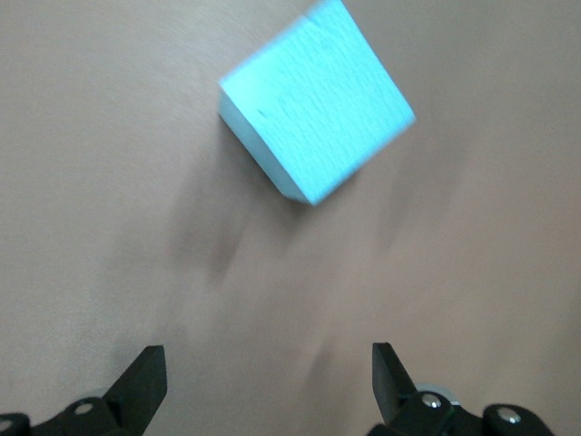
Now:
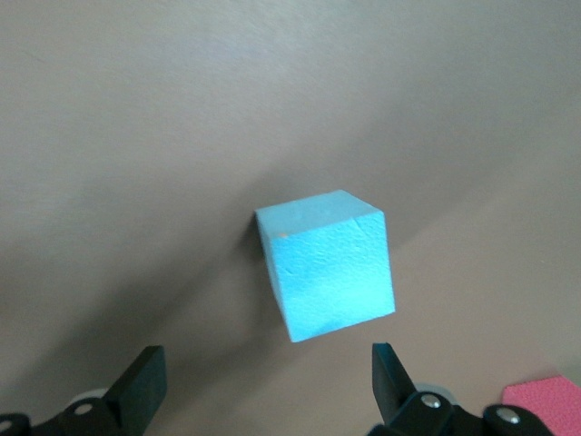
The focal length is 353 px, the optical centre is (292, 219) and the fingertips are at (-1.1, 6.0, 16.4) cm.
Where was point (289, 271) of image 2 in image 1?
[261, 112]
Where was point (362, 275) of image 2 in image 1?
[355, 87]
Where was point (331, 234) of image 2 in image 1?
[290, 48]
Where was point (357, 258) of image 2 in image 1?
[336, 66]
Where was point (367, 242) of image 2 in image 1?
[338, 43]
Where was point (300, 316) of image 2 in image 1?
[303, 166]
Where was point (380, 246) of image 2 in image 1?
[359, 42]
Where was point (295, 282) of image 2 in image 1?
[276, 123]
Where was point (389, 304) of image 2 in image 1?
[405, 112]
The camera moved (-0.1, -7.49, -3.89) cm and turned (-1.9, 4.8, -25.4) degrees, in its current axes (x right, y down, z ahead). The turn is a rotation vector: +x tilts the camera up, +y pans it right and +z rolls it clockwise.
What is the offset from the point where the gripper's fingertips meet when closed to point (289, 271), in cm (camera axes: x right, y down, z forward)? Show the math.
Same point in image 1: (261, 112)
Lens distortion: small
Corrected for the turn = (261, 112) rotated by (1.9, -4.8, 25.4) degrees = (284, 89)
Parallax in y = 89 - 271 = -182 px
Pixels from centre = 89 - 219 = -130 px
Depth = (focal length × move down - pixels from centre × move ahead) / parallax = (353 × (-7.49) - (-130) × (-3.89)) / (-182) = (-2643.97 - 505.7) / (-182) = -3149.67 / (-182) = 17.3 cm
Right of the camera = (x - centre x) × depth / focal length = (289 - 292) × 17.3 / 353 = -0.1 cm
Down from the camera = (y - centre y) × depth / focal length = (271 - 219) × 17.3 / 353 = 2.5 cm
From the fingertips = (right, down, depth) - fingertips = (-0.1, 2.5, 17.3) - (-1.1, 6.0, 16.4) = (1.0, -3.5, 0.9) cm
Between the fingers? no
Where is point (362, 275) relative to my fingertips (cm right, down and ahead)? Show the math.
Same point in image 1: (355, 87)
Lens distortion: small
Corrected for the turn = (355, 87) rotated by (1.9, -4.8, 25.4) degrees = (379, 110)
Parallax in y = 110 - 275 = -165 px
Pixels from centre = 110 - 219 = -109 px
Depth = (focal length × move down - pixels from centre × move ahead) / parallax = (353 × (-7.49) - (-109) × (-3.89)) / (-165) = (-2643.97 - 424.01) / (-165) = -3067.98 / (-165) = 18.6 cm
Right of the camera = (x - centre x) × depth / focal length = (362 - 292) × 18.6 / 353 = 3.7 cm
Down from the camera = (y - centre y) × depth / focal length = (275 - 219) × 18.6 / 353 = 3.0 cm
From the fingertips = (right, down, depth) - fingertips = (3.7, 3.0, 18.6) - (-1.1, 6.0, 16.4) = (4.8, -3.0, 2.2) cm
Between the fingers? no
